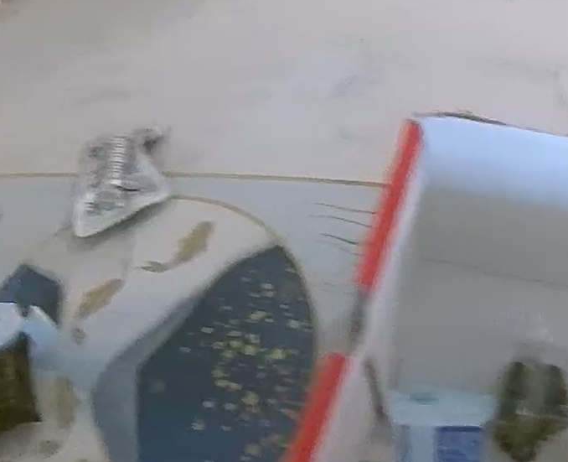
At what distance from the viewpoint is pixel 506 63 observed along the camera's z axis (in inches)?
14.73

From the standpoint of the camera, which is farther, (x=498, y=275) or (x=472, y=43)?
(x=472, y=43)

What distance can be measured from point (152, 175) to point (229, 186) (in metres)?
0.07

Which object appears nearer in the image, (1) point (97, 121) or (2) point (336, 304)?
(2) point (336, 304)

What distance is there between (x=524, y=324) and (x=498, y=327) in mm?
12

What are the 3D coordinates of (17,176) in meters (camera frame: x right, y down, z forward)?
(-0.229, -0.055, 0.502)

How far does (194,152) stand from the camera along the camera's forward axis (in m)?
0.42

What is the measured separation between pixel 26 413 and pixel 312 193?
20.9 cm

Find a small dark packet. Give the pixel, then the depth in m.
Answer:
[529, 407], 0.236 m

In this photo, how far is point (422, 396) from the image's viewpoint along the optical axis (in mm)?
259

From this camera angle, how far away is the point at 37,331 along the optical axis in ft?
1.21

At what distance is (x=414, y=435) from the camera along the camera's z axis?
24.9 cm

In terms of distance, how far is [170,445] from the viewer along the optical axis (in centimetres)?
28.9

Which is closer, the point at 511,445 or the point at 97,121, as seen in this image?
the point at 511,445

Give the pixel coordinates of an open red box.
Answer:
(326, 404)

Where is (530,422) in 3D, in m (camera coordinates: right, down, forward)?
(0.101, 0.077, 0.232)

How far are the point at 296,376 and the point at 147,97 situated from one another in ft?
0.97

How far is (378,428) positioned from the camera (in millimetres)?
256

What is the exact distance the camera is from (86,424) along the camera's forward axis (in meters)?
0.32
